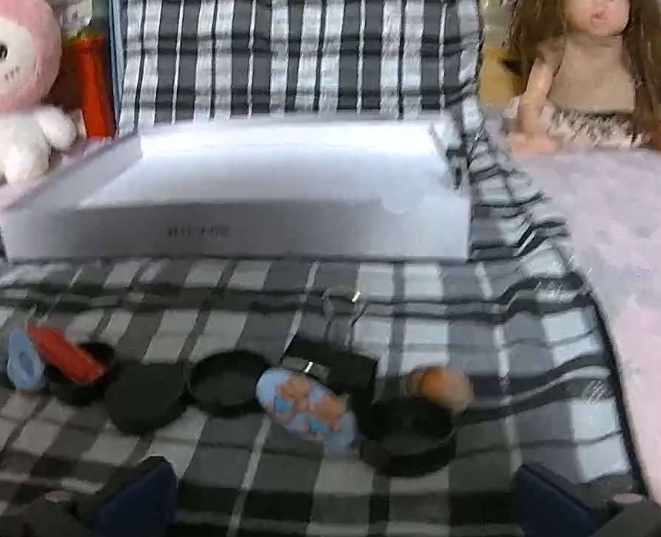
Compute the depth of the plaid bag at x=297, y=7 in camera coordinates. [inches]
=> 21.6 inches.
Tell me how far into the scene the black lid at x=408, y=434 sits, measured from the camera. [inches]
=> 6.9 inches.
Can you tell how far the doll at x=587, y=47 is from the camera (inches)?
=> 18.6 inches.
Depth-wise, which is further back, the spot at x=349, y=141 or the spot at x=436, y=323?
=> The spot at x=349, y=141.
